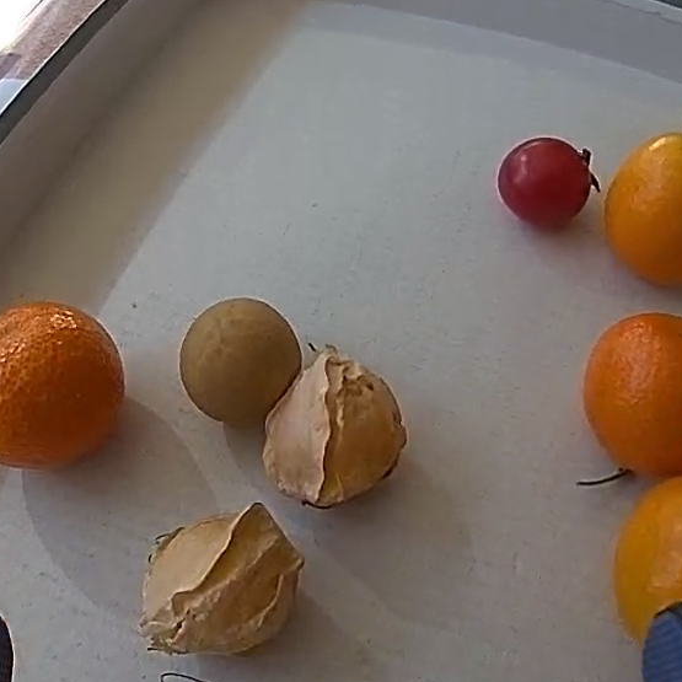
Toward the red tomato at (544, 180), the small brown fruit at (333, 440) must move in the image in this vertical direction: up.
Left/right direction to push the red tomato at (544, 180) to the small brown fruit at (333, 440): left.
